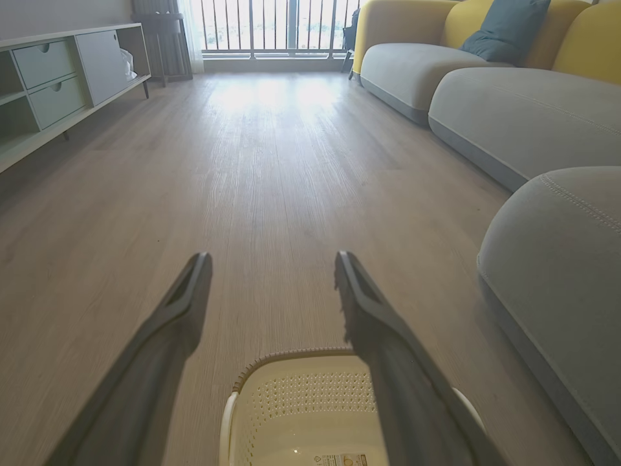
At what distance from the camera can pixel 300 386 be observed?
19.45 inches

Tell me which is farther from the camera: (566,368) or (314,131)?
(314,131)

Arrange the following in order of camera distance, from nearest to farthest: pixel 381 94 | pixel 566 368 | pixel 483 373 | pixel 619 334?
pixel 619 334 < pixel 566 368 < pixel 483 373 < pixel 381 94

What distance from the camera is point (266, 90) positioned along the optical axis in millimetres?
2558

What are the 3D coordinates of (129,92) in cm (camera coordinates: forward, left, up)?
(242.3, 147.3, 114.4)

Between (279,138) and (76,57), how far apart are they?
3.267ft

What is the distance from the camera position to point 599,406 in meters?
0.442

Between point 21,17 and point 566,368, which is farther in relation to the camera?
point 21,17

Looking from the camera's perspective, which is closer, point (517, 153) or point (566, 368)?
point (566, 368)

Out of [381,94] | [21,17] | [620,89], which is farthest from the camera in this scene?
[381,94]

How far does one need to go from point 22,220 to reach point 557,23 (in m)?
2.433

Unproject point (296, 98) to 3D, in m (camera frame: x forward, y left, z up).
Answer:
(2.358, 0.108, 1.009)

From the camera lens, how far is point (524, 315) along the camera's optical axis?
1.900 ft

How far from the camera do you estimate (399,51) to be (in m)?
2.056

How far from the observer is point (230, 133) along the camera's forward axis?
1698 mm

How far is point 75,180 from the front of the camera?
3.959 feet

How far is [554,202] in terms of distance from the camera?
0.537m

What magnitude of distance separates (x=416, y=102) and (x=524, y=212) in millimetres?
1402

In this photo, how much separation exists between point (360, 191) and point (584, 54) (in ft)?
4.130

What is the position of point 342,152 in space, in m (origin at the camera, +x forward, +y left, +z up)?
(1.520, -0.148, 0.383)

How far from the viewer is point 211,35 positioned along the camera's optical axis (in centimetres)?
314.7

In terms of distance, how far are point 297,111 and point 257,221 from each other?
4.268ft

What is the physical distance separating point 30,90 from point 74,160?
1.281 ft
